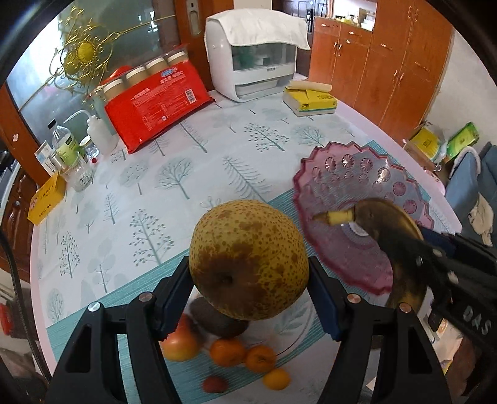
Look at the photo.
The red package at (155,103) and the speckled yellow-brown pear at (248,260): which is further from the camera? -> Farther: the red package
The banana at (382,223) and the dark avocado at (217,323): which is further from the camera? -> Farther: the dark avocado
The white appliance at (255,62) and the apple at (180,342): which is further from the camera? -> Farther: the white appliance
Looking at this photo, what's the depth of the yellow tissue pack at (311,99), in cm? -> Around 43.5 centimetres.
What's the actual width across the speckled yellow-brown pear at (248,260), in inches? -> Roughly 2.4 inches.
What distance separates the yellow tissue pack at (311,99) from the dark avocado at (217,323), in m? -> That's roughly 0.536 metres.
